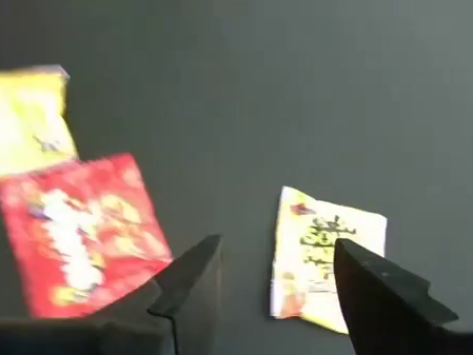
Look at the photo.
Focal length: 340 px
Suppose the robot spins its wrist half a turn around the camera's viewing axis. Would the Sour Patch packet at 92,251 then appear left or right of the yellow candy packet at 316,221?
right
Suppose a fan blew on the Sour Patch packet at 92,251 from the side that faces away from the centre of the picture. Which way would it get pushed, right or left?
right
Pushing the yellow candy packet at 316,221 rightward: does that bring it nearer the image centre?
no
